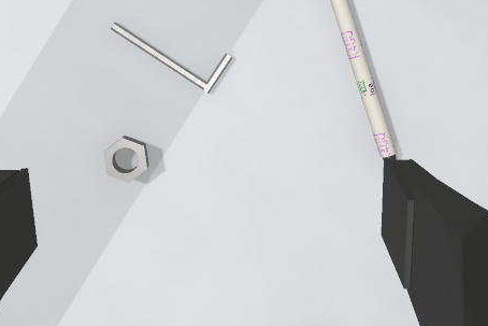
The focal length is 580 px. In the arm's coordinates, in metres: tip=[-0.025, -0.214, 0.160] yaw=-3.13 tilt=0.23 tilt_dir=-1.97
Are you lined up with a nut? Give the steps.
Nut: pixel (119, 171)
Spot straight below the gripper: (204, 119)
Gap right in the picture: about -0.041 m
Gap up in the picture: about -0.024 m
Picture right, in the arm's axes = (cos(yaw), sin(yaw)) = (cos(-3.13), sin(-3.13)) = (-1.000, -0.012)
Picture up, in the arm's axes = (-sin(yaw), cos(yaw)) = (0.012, -1.000)
Move = gap right * picture right + gap up * picture up = -0.041 * (-1.000, -0.012) + (-0.024) * (0.012, -1.000) = (0.041, 0.024) m
New position = tip + move = (-0.025, -0.214) + (0.041, 0.024) = (0.016, -0.190) m
Distance to move = sqrt(0.041^2 + 0.024^2) = 0.048 m
Lined up (within 0.02 m)? 0.048 >= 0.02, so no
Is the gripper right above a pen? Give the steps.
Pen: pixel (353, 44)
Spot straight below the gripper: (204, 119)
Gap right in the picture: about 0.075 m
Gap up in the picture: about 0.036 m
Picture right, in the arm's axes = (cos(yaw), sin(yaw)) = (cos(-3.13), sin(-3.13)) = (-1.000, -0.012)
Picture up, in the arm's axes = (-sin(yaw), cos(yaw)) = (0.012, -1.000)
Move = gap right * picture right + gap up * picture up = 0.075 * (-1.000, -0.012) + 0.036 * (0.012, -1.000) = (-0.075, -0.037) m
New position = tip + move = (-0.025, -0.214) + (-0.075, -0.037) = (-0.100, -0.251) m
Distance to move = sqrt((-0.075)^2 + (-0.037)^2) = 0.084 m
Lined up (within 0.02 m)? 0.084 >= 0.02, so no
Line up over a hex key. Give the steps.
Hex key: pixel (173, 64)
Spot straight below the gripper: (204, 119)
Gap right in the picture: about -0.015 m
Gap up in the picture: about 0.028 m
Picture right, in the arm's axes = (cos(yaw), sin(yaw)) = (cos(-3.13), sin(-3.13)) = (-1.000, -0.012)
Picture up, in the arm's axes = (-sin(yaw), cos(yaw)) = (0.012, -1.000)
Move = gap right * picture right + gap up * picture up = -0.015 * (-1.000, -0.012) + 0.028 * (0.012, -1.000) = (0.015, -0.028) m
New position = tip + move = (-0.025, -0.214) + (0.015, -0.028) = (-0.010, -0.242) m
Distance to move = sqrt(0.015^2 + (-0.028)^2) = 0.032 m
Lined up to begin with (within 0.02 m)? 0.032 >= 0.02, so no
